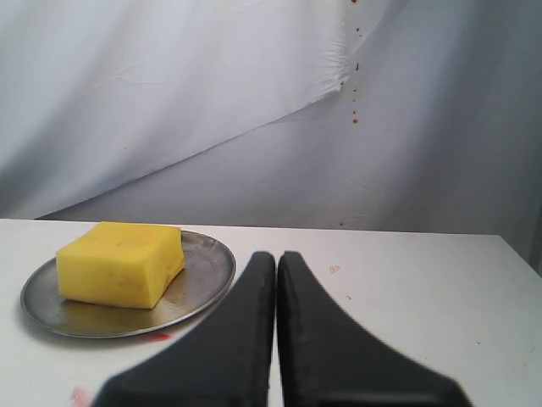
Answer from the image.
[request] Tell me the distance between the plate at x=203, y=271 and pixel x=312, y=113. Roughly is fine.
[reply] My estimate is 41 centimeters.
[request] Pixel x=312, y=113 and the plate at x=203, y=271: which of them is farther from the lens?
[reply] Pixel x=312, y=113, by depth.
[request] Tell me the depth offset from pixel x=124, y=280 to pixel x=27, y=188. Roughly is fine.
[reply] Around 43 centimeters, I think.
[request] Which of the two, pixel x=268, y=34 or pixel x=371, y=292, is further from the camera?
[reply] Pixel x=268, y=34, it's more distant.
[request] Report the depth value at pixel x=400, y=347. Roughly is fine.
[reply] I'd say 44 centimeters.
[request] Camera-to-pixel x=504, y=298 range? Roughly is fine.
[reply] About 53 centimeters.
